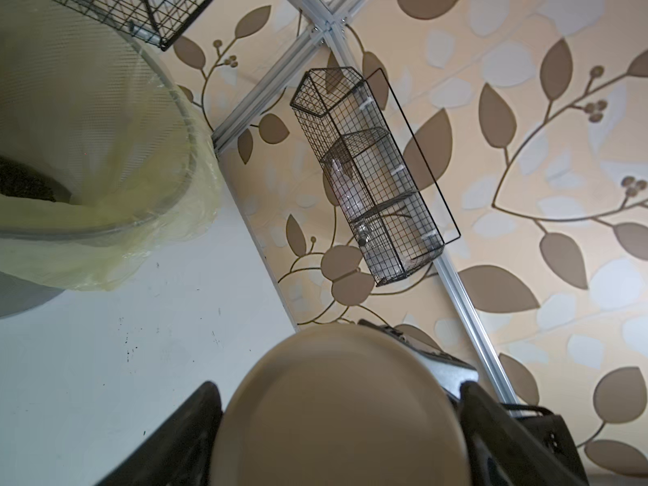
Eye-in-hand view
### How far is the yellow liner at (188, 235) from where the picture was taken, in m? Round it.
Roughly 0.31 m

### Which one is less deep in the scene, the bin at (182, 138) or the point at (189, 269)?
The bin at (182, 138)

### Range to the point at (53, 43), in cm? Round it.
Roughly 29 cm

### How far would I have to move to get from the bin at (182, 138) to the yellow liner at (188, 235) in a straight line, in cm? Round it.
Roughly 11 cm

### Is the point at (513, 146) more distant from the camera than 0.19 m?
Yes

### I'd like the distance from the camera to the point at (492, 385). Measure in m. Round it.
Roughly 0.54 m

